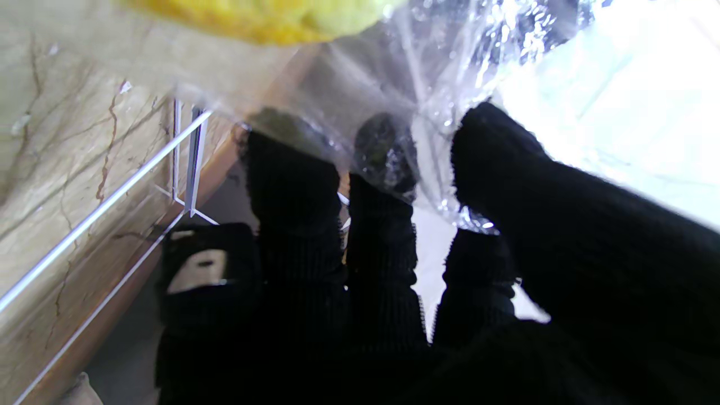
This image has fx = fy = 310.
From the lens, the spot at (111, 307) is about 39cm away.
The camera is separated from the spot at (98, 372) by 39cm.
The spot at (601, 134) appears at a camera distance of 61cm.
The camera's distance to the spot at (139, 125) comes out to 21cm.
Between the spot at (10, 136) and the spot at (137, 328), the one closer to the camera is the spot at (10, 136).
A string stretched from the spot at (601, 134) to the spot at (139, 125) would measure 75cm.
